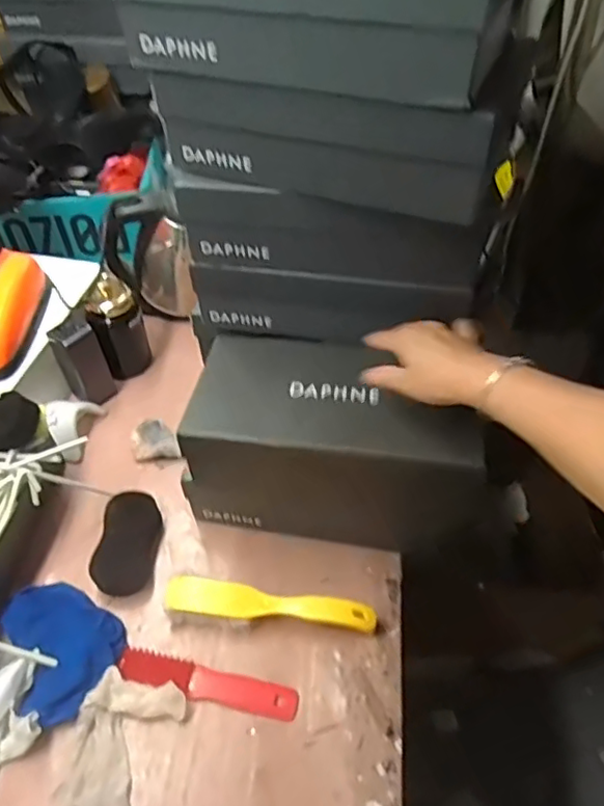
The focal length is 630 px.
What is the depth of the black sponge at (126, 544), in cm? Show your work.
Edges: (141, 492), (114, 598)
Actual size across the line of sight ~ 13.3 cm
Size in pixels = sqrt((141 - 114)**2 + (598 - 492)**2) = 109 px
Distance from the camera = focal length * actual size / size in pixels = 630 * 13.3 / 109 = 76.9 cm
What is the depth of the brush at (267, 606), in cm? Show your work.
Edges: (164, 593), (378, 617)
Actual size across the line of sight ~ 23.5 cm
Size in pixels = sqrt((378 - 164)**2 + (617 - 593)**2) = 215 px
Distance from the camera = focal length * actual size / size in pixels = 630 * 23.5 / 215 = 68.9 cm
